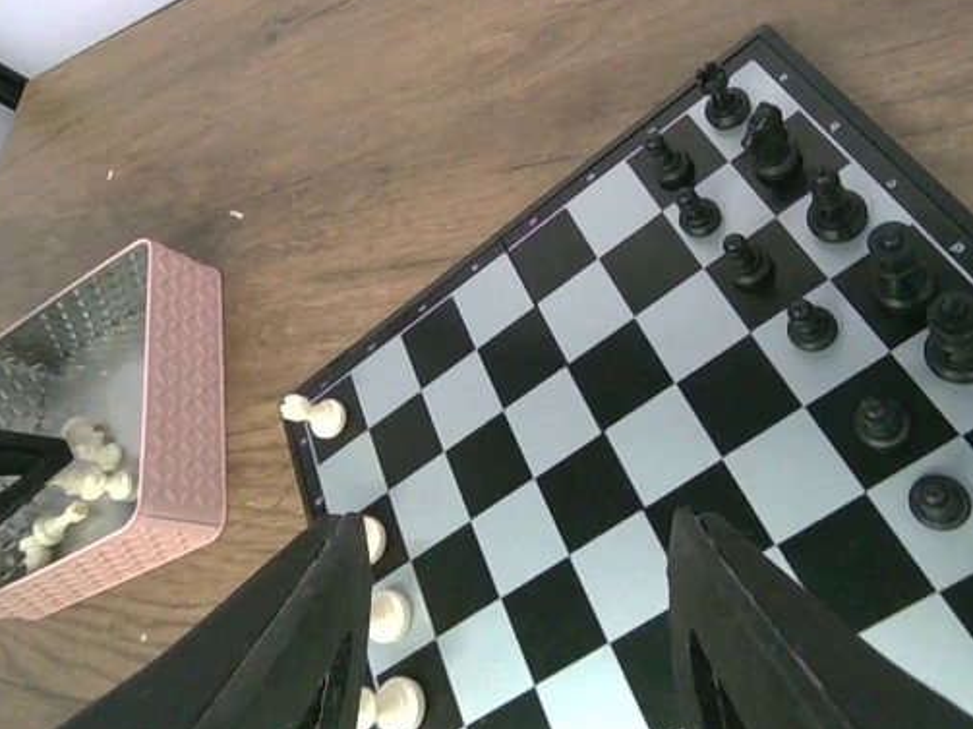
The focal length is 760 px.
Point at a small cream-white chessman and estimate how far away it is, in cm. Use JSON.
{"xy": [325, 414], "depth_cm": 34.2}
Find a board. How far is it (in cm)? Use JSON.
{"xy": [583, 383], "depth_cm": 29.0}
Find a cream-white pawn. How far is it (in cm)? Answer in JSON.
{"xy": [389, 608], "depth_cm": 28.7}
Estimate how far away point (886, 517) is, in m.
0.221
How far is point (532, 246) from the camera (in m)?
0.327
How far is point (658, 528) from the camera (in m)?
0.255
